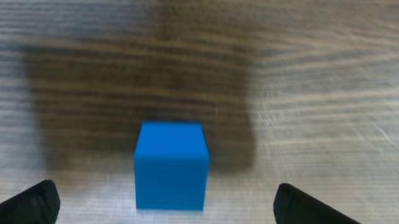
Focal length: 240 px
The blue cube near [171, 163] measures 2.6 cm across.
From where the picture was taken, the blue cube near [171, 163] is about 8.1 cm away.
